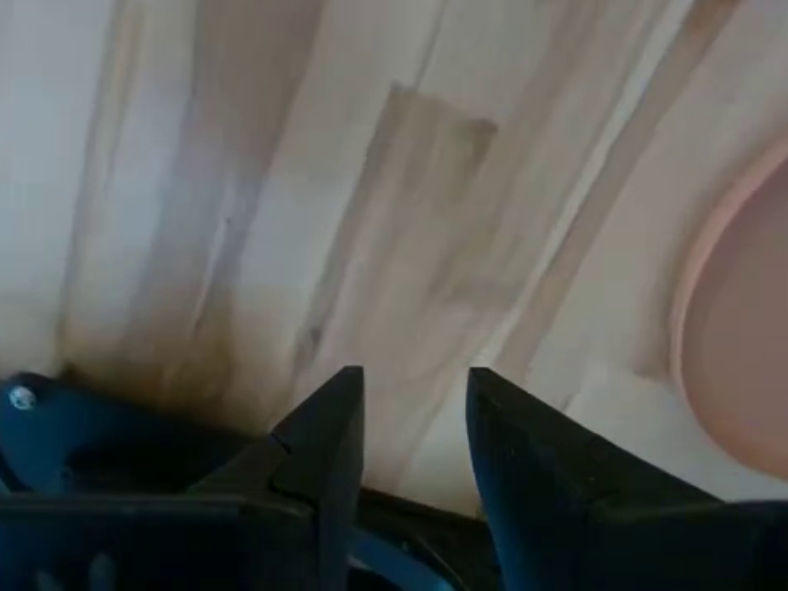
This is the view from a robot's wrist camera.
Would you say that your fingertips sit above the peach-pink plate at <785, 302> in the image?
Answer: no
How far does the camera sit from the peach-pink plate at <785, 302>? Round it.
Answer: approximately 24cm
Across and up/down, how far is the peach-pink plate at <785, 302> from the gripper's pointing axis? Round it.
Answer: 17cm right, 3cm down
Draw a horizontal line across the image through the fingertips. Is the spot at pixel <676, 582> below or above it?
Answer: below
